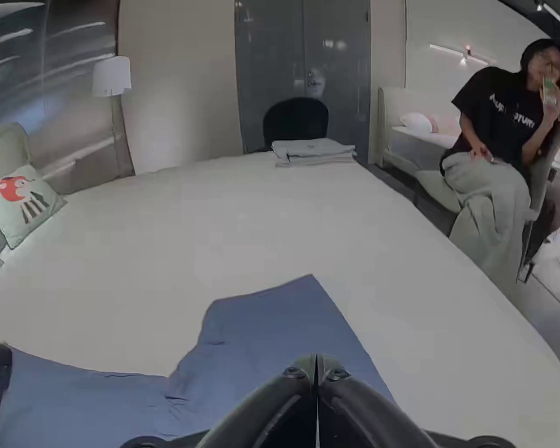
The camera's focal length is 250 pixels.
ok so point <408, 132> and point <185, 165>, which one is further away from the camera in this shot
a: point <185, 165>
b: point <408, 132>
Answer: b
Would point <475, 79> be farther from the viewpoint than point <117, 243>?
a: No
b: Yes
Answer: b
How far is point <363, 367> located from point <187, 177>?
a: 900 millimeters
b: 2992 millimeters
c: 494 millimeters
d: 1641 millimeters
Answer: a
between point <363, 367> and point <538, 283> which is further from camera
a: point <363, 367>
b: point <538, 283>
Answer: b
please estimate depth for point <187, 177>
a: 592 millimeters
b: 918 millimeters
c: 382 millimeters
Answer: b
